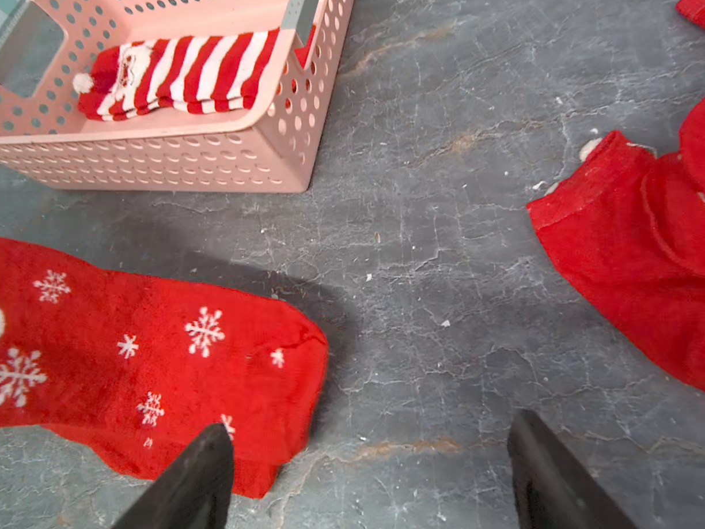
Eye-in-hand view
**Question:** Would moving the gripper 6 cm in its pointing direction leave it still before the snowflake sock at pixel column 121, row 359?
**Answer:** Yes

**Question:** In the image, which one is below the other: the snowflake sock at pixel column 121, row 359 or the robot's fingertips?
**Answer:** The robot's fingertips

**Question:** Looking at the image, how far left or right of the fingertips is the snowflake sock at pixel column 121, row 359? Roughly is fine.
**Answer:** 14 cm to the left

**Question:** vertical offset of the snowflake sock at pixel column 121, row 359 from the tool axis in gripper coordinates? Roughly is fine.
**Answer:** 7 cm down

